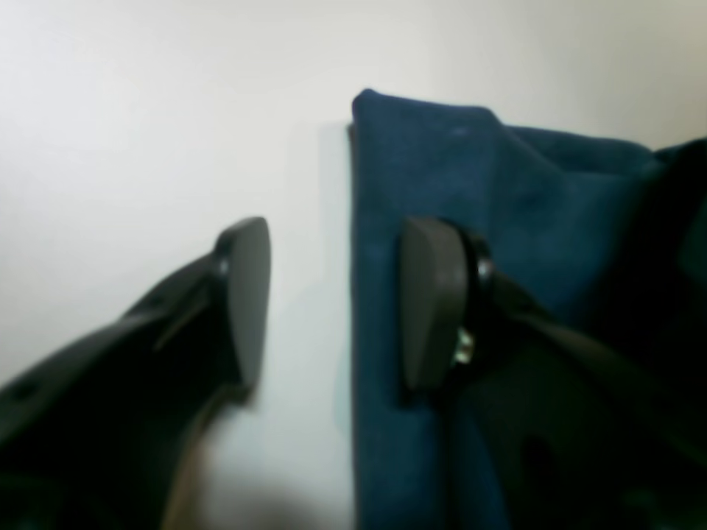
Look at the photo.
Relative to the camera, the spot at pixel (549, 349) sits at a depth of 6.8 cm.
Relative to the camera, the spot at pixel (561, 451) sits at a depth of 6.6 cm.
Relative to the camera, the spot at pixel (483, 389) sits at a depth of 8.7 cm.
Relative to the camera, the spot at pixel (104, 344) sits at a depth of 6.1 cm.
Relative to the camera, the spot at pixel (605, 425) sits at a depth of 5.8 cm.
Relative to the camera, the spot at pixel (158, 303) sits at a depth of 7.6 cm.
